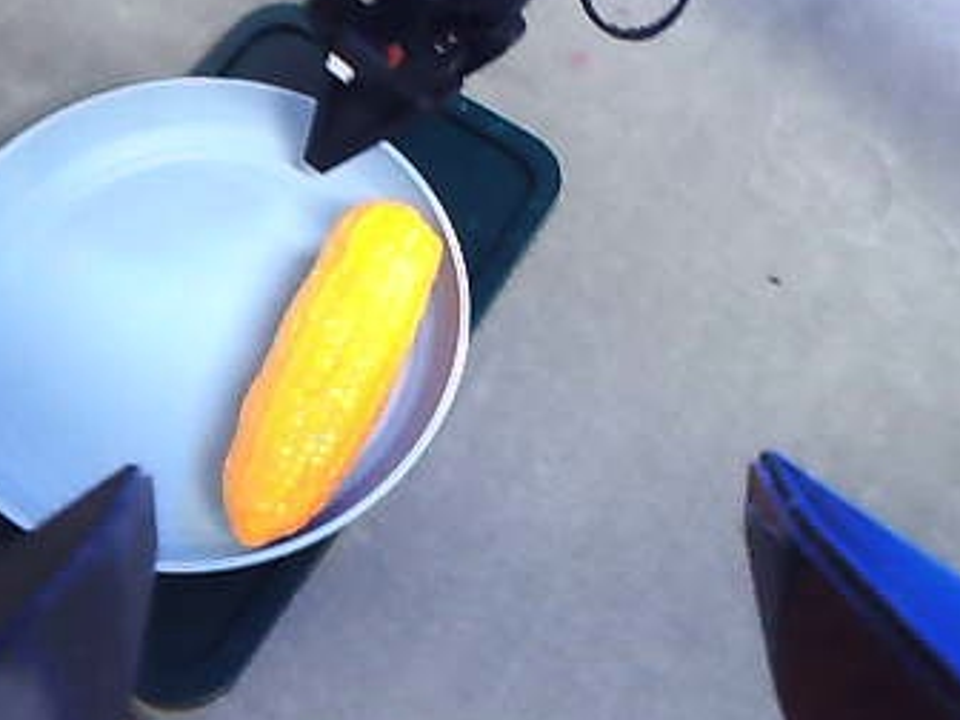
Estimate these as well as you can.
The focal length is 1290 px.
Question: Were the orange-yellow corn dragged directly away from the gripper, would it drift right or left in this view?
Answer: left

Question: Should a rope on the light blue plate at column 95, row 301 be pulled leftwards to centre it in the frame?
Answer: no

